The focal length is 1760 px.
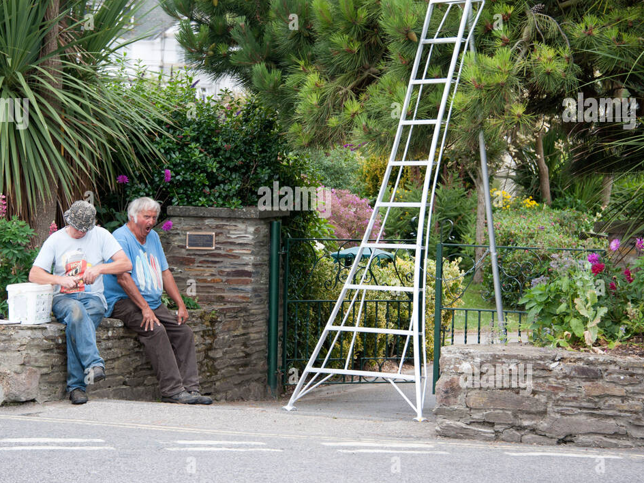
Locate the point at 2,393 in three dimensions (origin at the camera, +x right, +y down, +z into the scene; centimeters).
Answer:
(-239, 113, 1308)

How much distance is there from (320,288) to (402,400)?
2172mm

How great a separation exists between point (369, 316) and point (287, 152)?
3407mm

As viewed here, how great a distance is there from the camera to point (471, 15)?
54.6ft

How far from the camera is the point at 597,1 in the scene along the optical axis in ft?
54.7

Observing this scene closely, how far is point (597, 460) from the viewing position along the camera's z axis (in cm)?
1055

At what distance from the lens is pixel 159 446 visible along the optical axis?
10.7 meters

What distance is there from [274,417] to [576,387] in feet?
9.67

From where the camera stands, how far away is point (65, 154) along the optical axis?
54.9ft

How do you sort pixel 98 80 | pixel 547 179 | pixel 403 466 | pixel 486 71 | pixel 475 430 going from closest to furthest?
1. pixel 403 466
2. pixel 475 430
3. pixel 486 71
4. pixel 98 80
5. pixel 547 179

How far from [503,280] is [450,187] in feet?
41.7

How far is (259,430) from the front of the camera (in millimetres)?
12400

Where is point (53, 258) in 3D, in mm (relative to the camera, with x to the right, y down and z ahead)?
(-2116, 134, 13805)

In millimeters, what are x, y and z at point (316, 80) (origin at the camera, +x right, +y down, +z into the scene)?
(-56, -1671, 18164)

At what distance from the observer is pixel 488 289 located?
3162 centimetres

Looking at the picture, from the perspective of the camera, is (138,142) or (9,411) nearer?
(9,411)

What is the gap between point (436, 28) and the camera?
1757cm

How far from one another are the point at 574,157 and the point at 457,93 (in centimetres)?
126

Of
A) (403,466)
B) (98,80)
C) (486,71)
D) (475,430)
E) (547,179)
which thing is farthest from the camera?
(547,179)

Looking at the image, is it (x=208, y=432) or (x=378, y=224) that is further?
(x=378, y=224)

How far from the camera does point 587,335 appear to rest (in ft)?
39.7

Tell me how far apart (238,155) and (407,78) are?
2.79m

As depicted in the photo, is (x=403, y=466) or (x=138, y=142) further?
(x=138, y=142)
